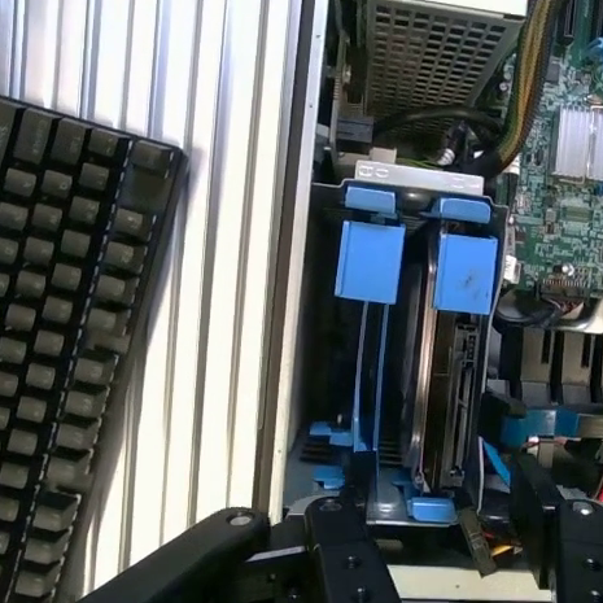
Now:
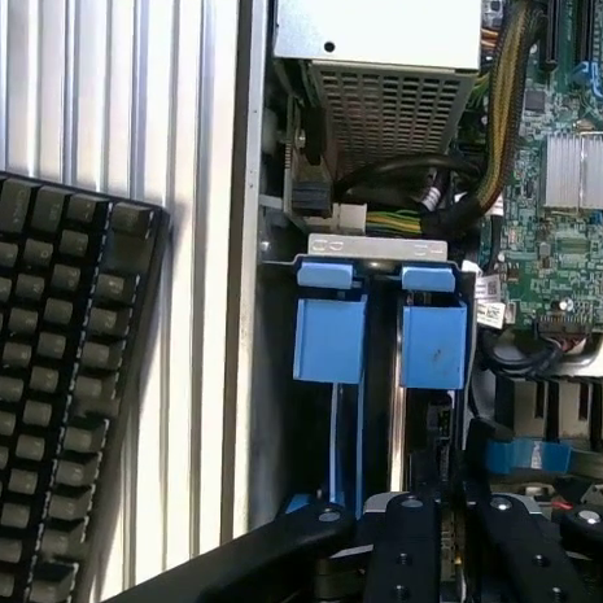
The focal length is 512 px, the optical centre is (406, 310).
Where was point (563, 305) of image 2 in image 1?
[565, 269]
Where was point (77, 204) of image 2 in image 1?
[99, 137]
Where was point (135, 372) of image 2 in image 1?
[145, 311]
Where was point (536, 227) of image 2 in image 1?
[543, 194]
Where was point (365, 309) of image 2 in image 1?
[404, 235]
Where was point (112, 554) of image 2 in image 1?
[112, 486]
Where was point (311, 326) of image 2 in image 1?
[354, 246]
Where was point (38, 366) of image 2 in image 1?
[52, 296]
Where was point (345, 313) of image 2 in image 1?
[386, 236]
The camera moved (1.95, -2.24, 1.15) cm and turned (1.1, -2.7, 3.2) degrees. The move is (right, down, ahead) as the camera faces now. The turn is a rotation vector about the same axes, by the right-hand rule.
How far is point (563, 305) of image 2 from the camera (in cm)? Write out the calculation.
In image 1: (565, 269)
Lens distortion: small
Corrected for the turn = (565, 269) rotated by (-1.1, 2.7, -3.2) degrees = (589, 269)
Parallax in y = 269 − 305 = -36 px
Pixels from centre = 269 − 310 = -41 px
Depth = (focal length × move down − pixels from centre × move ahead) / parallax = (512 × (-2.24) − (-41) × 1.15) / (-36) = (-1146.88 − (-47.15)) / (-36) = -1099.73 / (-36) = 30.5 cm
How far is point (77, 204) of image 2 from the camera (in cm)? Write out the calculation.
In image 1: (99, 137)
Lens distortion: small
Corrected for the turn = (99, 137) rotated by (-1.1, 2.7, -3.2) degrees = (124, 168)
Parallax in x = 124 − 77 = 47 px
Pixels from centre = 124 − 406 = -282 px
Depth = (focal length × move right − pixels from centre × move ahead) / parallax = (512 × 1.95 − (-282) × 1.15) / 47 = (998.4 − (-324.3)) / 47 = 1322.7 / 47 = 28.1 cm
